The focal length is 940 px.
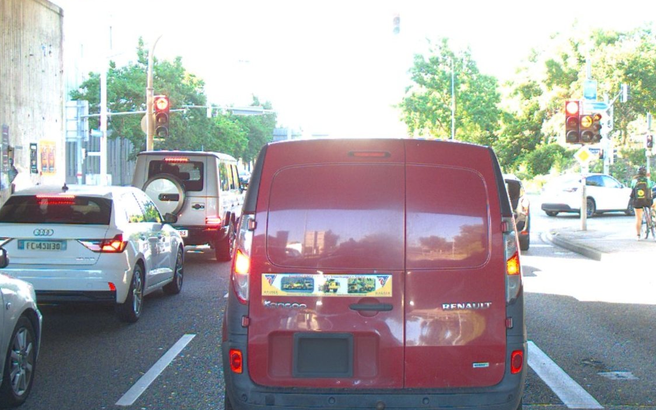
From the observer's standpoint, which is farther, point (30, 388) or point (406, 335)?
point (30, 388)

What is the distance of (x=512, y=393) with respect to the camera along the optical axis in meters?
5.07

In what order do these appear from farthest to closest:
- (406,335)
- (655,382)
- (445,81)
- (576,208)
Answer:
(445,81), (576,208), (655,382), (406,335)

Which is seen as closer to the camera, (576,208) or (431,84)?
(576,208)

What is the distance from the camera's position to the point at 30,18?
18279 mm

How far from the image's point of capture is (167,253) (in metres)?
11.9

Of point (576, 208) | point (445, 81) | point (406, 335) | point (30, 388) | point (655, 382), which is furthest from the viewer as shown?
point (445, 81)

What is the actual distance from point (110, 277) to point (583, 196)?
27.8m

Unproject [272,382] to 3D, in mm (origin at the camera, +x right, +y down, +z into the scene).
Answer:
(-292, 901, 5066)

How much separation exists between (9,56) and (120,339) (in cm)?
952

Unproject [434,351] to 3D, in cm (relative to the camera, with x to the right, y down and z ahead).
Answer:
(57, 75, 505)

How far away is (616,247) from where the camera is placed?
19.5 metres

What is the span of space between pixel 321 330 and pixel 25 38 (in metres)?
14.7

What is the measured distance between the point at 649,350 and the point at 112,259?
544cm

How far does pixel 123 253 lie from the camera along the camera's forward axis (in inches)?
391

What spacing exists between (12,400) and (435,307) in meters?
3.05

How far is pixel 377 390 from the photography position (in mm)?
5047

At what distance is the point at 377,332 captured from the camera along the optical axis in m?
5.06

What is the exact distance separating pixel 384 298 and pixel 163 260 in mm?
6863

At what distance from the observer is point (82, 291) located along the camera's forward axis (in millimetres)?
9761

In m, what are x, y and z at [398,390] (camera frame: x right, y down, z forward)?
(0.37, 0.94, 5.00)

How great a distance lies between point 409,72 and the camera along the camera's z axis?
75.9m

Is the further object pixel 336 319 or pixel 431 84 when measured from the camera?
pixel 431 84
